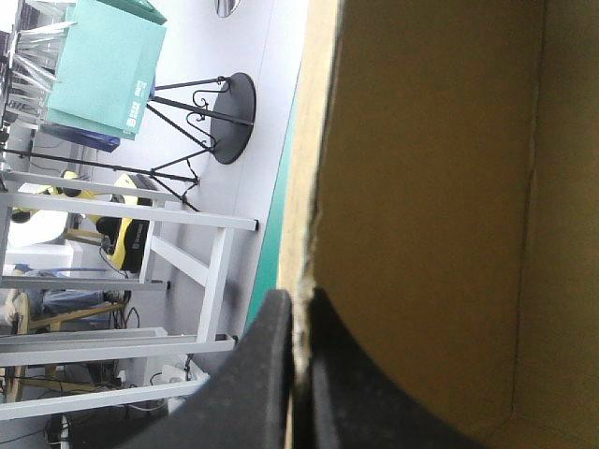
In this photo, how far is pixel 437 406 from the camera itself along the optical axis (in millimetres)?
194

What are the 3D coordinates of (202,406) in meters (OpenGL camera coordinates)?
(-0.014, -0.030, -0.068)

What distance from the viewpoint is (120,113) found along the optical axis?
2.16 meters

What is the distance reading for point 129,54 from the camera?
2.10 metres

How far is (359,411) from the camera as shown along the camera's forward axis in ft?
0.22

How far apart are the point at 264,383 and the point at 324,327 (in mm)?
22

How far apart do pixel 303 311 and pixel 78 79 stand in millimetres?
2232

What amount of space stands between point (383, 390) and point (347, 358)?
11 mm

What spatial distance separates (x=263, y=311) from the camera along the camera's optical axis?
0.10m

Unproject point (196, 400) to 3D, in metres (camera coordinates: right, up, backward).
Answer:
(-0.015, -0.030, -0.070)

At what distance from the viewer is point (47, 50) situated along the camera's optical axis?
2.05 meters

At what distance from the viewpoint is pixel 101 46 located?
2.04 m

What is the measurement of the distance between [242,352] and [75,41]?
2.24 m

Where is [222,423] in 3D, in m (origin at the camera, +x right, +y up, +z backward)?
(-0.010, -0.030, -0.063)

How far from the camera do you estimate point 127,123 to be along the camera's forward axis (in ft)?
7.16

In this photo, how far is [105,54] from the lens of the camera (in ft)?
6.75
